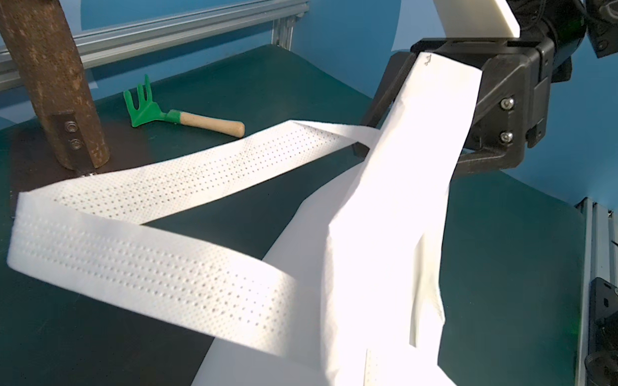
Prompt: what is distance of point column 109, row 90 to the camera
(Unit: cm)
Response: ~53.0 centimetres

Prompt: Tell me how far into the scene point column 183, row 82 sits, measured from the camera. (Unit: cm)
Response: ~57.2 centimetres

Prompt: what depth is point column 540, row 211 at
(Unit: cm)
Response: ~52.1 centimetres

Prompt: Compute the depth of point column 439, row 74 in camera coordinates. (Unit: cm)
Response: ~15.7 centimetres

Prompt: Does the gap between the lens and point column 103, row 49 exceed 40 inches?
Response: Nope

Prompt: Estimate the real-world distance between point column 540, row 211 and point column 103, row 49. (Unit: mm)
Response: ~686 millimetres

